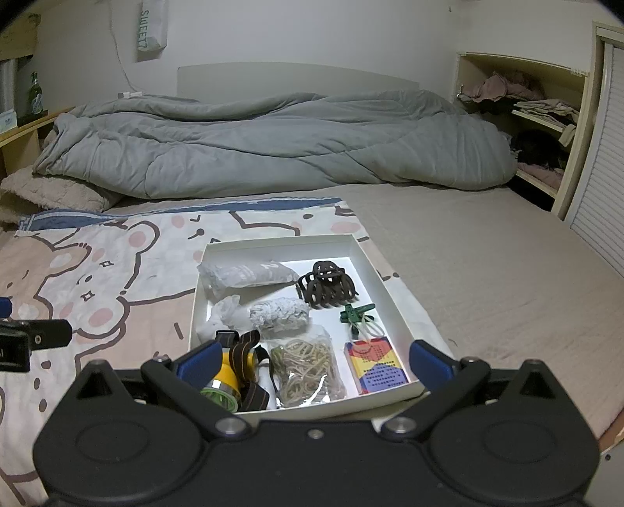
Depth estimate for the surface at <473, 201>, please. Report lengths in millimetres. Depth: 887 millimetres.
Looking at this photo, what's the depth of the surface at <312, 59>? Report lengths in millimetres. Roughly 1053 millimetres.
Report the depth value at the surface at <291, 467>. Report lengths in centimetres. It's roughly 4 centimetres from the lens.
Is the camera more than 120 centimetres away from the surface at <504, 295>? No
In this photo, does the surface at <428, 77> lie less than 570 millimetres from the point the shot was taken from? No
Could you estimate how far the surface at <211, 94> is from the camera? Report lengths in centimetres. It's 103 centimetres away.
